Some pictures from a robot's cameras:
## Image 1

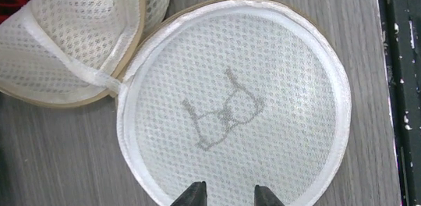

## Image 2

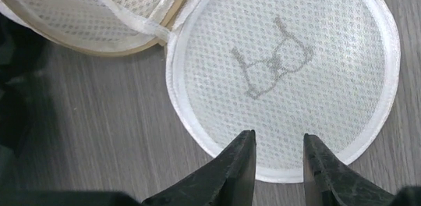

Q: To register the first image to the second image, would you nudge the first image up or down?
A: up
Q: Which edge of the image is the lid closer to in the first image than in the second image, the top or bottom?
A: bottom
